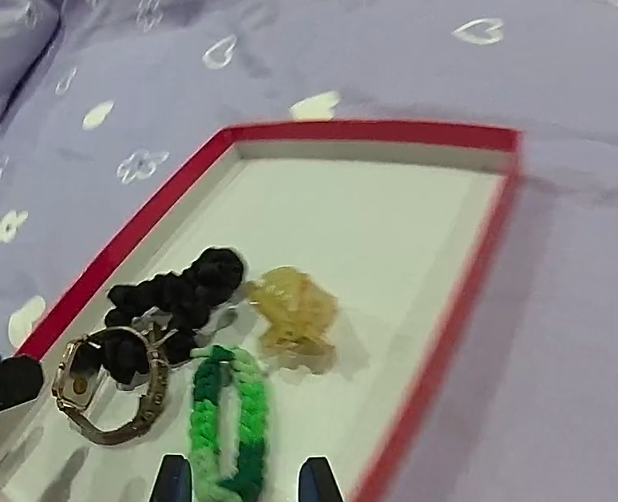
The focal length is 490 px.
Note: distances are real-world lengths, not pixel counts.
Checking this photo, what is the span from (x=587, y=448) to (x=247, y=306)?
6.70 inches

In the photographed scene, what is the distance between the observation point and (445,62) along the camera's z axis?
33.1 centimetres

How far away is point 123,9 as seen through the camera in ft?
1.745

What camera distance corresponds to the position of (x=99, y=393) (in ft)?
0.757

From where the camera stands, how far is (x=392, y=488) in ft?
0.506

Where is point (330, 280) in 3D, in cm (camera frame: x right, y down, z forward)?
(1.1, 1.4, 23.9)

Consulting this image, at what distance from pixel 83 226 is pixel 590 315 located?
1.090ft

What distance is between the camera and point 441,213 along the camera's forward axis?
249 millimetres

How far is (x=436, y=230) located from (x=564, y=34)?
8.33 inches

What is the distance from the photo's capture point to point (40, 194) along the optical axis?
1.324 feet

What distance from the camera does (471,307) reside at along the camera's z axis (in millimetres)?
197

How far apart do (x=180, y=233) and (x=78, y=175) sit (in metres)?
0.157

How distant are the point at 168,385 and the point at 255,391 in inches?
2.10

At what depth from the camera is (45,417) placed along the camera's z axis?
0.229 metres

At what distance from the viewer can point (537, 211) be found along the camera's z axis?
23.1 cm

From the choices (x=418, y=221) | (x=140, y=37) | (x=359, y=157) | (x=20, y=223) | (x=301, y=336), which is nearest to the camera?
(x=301, y=336)

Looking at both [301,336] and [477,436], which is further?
[301,336]

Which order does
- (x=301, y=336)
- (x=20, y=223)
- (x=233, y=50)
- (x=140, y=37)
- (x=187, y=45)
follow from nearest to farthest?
(x=301, y=336), (x=20, y=223), (x=233, y=50), (x=187, y=45), (x=140, y=37)

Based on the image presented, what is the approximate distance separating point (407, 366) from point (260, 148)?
0.208 metres

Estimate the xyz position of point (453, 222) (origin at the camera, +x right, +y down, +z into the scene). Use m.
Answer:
(0.073, -0.016, 0.242)

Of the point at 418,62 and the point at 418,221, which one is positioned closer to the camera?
the point at 418,221

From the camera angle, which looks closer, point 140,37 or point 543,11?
point 543,11

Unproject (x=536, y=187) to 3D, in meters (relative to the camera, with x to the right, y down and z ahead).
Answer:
(0.121, -0.038, 0.242)
